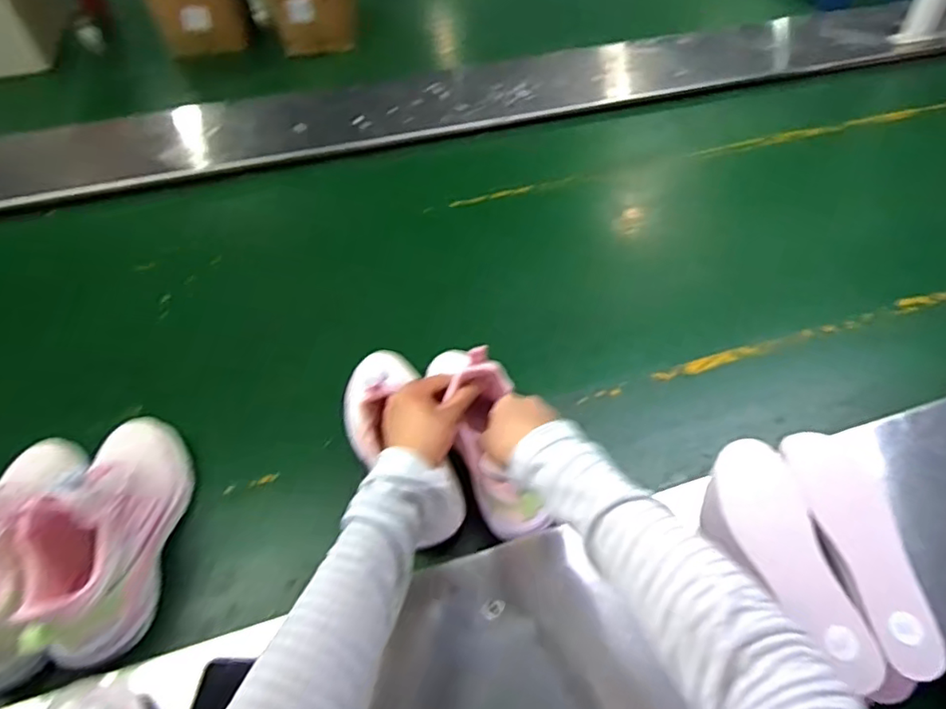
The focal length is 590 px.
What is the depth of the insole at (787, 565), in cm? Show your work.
Opposite edges: (733, 442), (861, 695)
Real span across the view ≈ 26.1 cm
Apparent span = √((861 - 733)² + (695 - 442)²) = 284 px
Distance = focal length × real span / apparent span = 590 × 26.1 / 284 = 54.2 cm
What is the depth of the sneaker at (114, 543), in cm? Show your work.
Opposite edges: (143, 416), (65, 669)
Real span across the view ≈ 26.0 cm
Apparent span = √((143 - 65)² + (669 - 416)²) = 265 px
Distance = focal length × real span / apparent span = 590 × 26.0 / 265 = 57.9 cm
